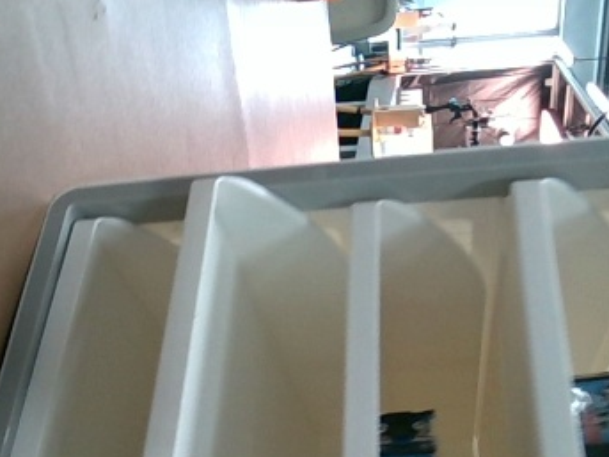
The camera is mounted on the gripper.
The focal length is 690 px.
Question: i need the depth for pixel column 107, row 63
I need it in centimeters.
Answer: ~40.3cm

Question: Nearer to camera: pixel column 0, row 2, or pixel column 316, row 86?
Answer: Pixel column 0, row 2

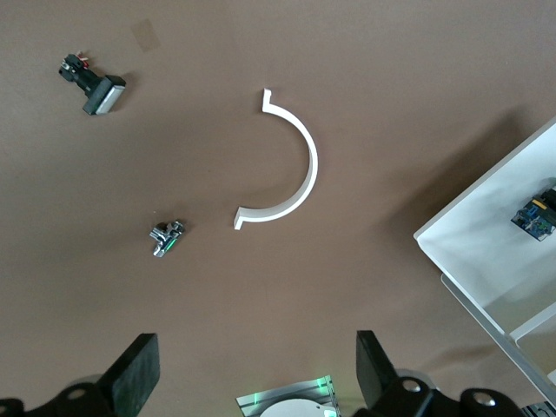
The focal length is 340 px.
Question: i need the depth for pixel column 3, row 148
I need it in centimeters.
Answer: ~41.9cm

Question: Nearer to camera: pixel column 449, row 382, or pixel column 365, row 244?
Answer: Pixel column 365, row 244

